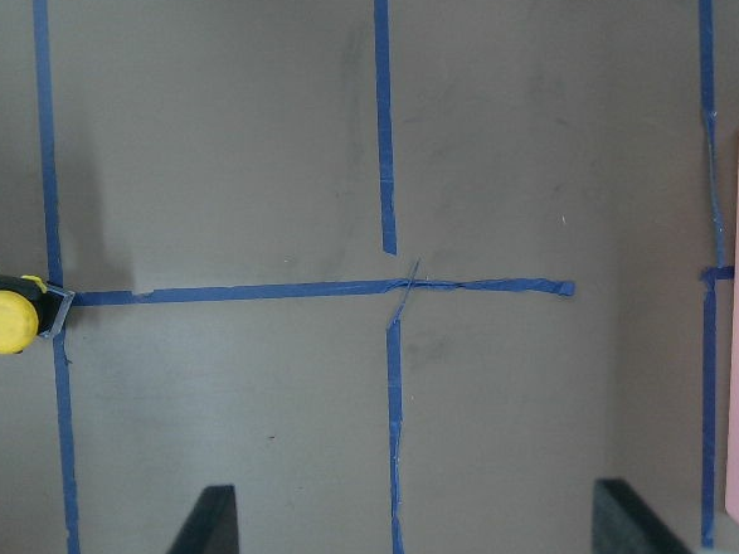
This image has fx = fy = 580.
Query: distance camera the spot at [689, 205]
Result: 42.6 cm
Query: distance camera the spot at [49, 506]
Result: 42.7 cm
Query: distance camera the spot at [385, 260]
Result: 42.3 cm
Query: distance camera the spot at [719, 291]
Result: 43.0 cm
